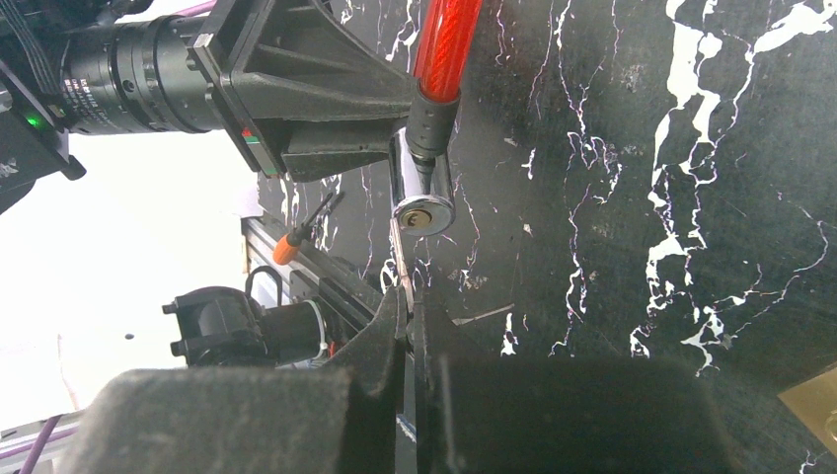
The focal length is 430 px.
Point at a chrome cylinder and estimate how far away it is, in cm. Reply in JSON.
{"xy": [419, 177], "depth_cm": 16.1}
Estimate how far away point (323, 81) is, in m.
0.187
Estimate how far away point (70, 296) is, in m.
0.591
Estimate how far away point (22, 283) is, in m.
0.556
